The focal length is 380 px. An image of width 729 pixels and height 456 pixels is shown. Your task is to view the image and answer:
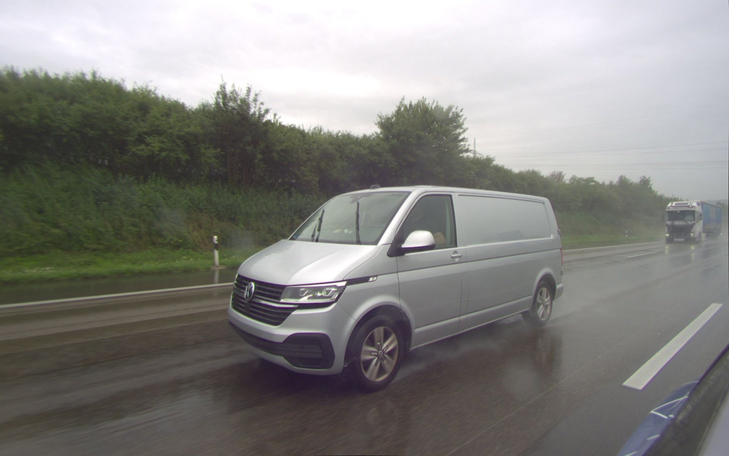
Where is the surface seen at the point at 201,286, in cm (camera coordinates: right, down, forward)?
(-369, 140, 877)

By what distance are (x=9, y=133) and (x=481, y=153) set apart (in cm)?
3377

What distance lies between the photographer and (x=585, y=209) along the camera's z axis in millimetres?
49598

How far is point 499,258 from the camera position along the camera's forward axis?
464cm

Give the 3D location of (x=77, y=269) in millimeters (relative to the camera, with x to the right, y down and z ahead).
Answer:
(-8000, 1265, 10698)

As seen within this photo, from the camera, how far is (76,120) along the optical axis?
621 inches

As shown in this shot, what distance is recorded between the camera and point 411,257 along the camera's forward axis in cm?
367

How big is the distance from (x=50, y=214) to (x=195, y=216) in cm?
498

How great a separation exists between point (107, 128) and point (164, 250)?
6.41 m

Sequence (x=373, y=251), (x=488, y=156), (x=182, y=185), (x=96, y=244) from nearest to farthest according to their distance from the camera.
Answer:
(x=373, y=251) < (x=96, y=244) < (x=182, y=185) < (x=488, y=156)

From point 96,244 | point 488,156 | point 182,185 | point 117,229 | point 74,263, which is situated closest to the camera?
point 74,263

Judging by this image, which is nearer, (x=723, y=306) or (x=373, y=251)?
(x=373, y=251)

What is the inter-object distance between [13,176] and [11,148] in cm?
138

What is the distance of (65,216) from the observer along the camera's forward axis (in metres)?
13.5

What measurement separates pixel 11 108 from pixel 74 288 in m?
7.26

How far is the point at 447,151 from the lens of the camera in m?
29.6

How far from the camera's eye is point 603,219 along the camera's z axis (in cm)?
5103

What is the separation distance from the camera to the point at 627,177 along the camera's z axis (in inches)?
2635

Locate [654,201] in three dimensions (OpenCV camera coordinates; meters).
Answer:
(56.44, -4.00, 72.26)

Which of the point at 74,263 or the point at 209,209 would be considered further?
the point at 209,209

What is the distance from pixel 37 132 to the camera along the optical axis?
50.4 ft

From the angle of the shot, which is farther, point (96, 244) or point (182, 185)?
point (182, 185)

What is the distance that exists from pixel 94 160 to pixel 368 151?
1526 cm
